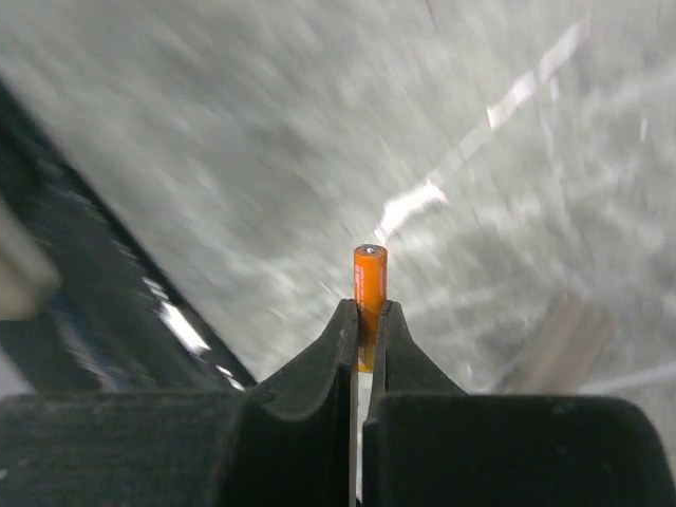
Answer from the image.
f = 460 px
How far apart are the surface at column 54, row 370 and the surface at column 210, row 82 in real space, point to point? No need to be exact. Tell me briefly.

Around 19 cm.

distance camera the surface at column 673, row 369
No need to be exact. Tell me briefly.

The camera is 16 cm from the surface at column 673, row 369.

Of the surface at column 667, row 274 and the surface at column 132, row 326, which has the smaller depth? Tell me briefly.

That would be the surface at column 667, row 274.

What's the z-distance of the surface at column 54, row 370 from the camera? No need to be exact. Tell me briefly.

It's roughly 29 cm from the lens.

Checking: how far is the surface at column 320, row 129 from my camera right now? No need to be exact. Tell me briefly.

That's 21 cm.

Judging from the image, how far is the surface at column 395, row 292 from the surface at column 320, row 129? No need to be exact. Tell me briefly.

About 8 cm.

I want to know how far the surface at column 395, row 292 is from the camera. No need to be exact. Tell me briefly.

It's 20 cm away.

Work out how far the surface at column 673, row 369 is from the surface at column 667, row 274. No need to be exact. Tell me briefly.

It comes to 4 cm.

